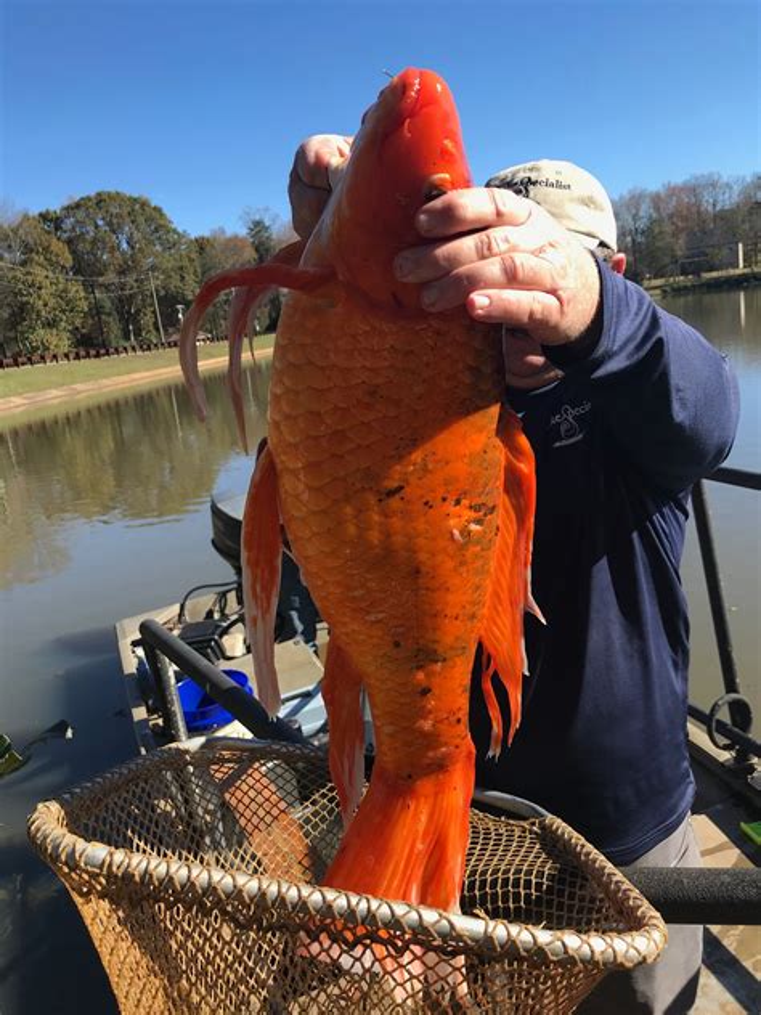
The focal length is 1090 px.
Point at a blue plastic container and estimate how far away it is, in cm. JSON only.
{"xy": [206, 704], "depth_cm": 295.3}
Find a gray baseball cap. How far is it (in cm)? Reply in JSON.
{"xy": [564, 198], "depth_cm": 143.2}
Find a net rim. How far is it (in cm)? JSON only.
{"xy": [341, 901], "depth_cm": 86.5}
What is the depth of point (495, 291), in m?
0.967
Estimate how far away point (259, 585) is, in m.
1.139
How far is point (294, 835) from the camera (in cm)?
137.6
